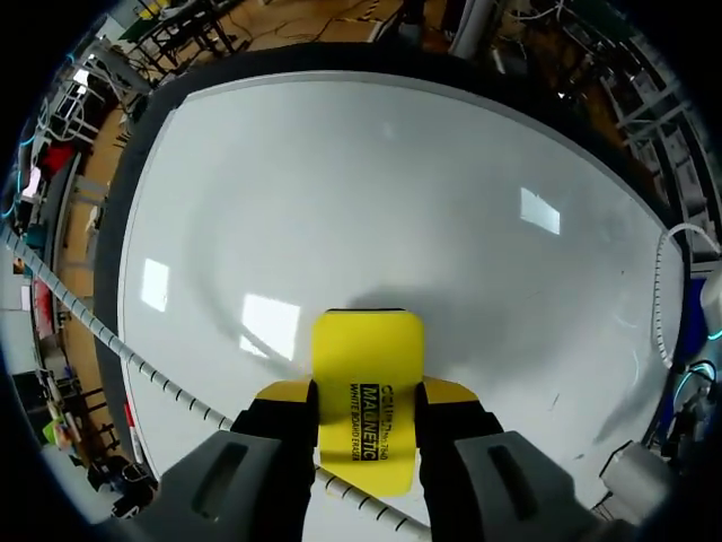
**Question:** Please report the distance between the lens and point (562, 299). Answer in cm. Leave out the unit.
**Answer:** 14

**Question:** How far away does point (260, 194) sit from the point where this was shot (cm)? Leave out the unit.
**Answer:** 15

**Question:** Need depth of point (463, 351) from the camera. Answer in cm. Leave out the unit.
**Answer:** 14

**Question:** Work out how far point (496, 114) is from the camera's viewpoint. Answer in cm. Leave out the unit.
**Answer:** 14

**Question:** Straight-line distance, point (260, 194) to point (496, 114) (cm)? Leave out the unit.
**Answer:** 20

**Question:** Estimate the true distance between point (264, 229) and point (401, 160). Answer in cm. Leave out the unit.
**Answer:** 10

